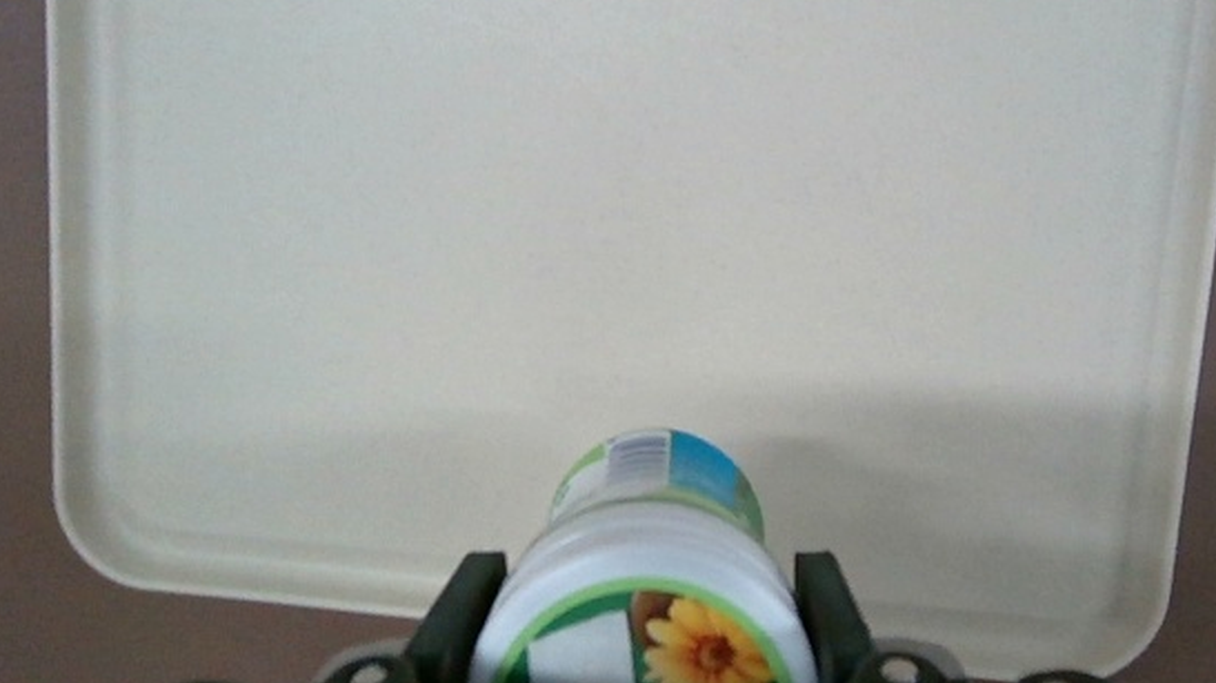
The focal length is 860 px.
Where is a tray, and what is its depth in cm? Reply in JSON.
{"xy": [652, 154], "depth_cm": 28.3}
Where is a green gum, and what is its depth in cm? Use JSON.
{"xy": [643, 655], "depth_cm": 12.3}
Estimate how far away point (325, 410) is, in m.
0.300
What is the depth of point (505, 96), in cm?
28.4
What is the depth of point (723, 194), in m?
0.283
